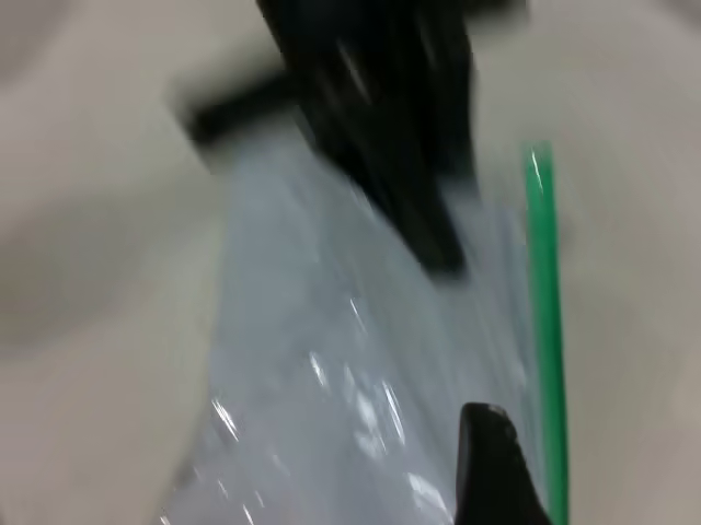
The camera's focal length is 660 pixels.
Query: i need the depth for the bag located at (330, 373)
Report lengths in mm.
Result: 419
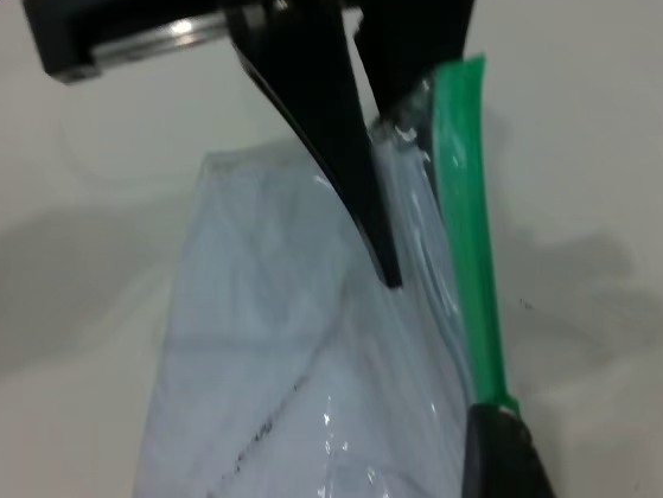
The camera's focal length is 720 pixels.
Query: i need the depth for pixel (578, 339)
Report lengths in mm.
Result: 307
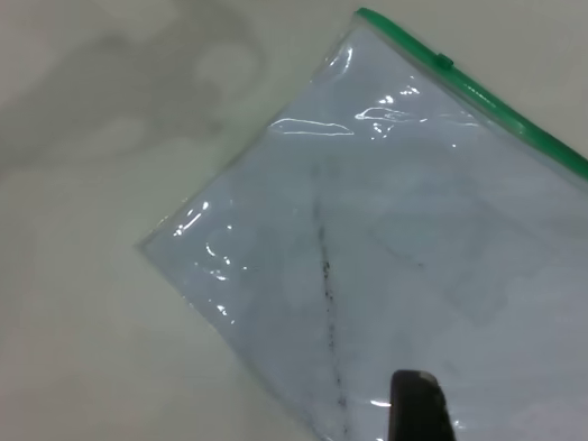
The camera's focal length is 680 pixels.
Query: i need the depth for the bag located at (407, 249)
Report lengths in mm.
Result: 411
